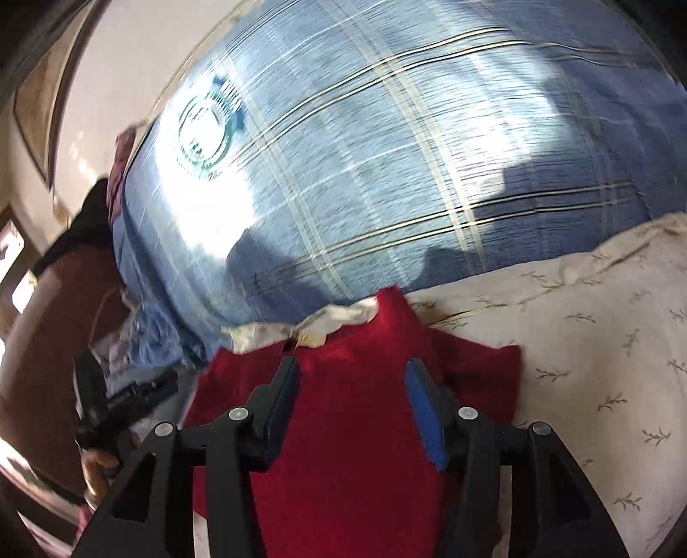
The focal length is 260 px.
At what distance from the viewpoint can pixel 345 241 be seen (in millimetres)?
278

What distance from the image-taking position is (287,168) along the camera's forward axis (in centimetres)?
26.2

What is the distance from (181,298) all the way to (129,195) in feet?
0.832

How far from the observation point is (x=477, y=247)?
231mm

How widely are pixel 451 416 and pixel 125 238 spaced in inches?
25.69

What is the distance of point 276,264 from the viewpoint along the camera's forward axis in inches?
12.88

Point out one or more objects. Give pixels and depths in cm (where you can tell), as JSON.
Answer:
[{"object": "cream pillow", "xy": [579, 343]}, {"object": "beige neck label", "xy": [311, 338], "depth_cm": 30.7}]

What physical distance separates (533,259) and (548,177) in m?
0.084

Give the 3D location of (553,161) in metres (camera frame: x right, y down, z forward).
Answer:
(0.179, -0.113, 0.154)

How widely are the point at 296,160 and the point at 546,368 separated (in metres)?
0.298

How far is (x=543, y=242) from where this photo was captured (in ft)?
0.654

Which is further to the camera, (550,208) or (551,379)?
(550,208)

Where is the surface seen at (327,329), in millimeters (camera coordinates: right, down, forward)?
(-21, 43, 305)

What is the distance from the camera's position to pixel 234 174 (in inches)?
11.31

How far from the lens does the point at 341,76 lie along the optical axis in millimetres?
190

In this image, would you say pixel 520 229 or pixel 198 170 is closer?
pixel 520 229

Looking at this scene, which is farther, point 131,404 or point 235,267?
point 235,267

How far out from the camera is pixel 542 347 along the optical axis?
158 millimetres
